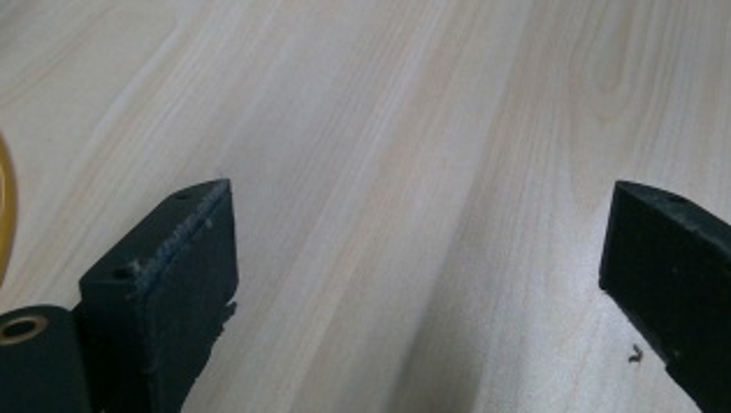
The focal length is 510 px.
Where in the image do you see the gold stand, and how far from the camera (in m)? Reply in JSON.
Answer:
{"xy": [5, 214], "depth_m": 0.153}

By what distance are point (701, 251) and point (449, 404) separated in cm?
8.3

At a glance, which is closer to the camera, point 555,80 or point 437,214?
point 437,214

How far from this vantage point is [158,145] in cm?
16.7

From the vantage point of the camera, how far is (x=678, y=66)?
18.7cm

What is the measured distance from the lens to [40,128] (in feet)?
0.55

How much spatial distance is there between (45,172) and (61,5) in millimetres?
74

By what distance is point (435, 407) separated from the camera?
0.449 feet

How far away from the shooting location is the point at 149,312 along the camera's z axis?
2.66 inches

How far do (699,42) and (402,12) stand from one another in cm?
11.9

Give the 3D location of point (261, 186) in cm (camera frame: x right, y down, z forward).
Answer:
(-3.3, -0.6, 16.2)

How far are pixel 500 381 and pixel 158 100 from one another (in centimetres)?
14.2

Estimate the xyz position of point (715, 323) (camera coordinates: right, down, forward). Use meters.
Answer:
(0.050, 0.017, 0.072)

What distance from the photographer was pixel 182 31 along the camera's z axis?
0.615ft

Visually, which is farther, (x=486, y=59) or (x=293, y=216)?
(x=486, y=59)

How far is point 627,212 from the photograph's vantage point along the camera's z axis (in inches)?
3.53

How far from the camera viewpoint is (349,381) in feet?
0.46

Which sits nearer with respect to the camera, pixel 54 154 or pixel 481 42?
pixel 54 154
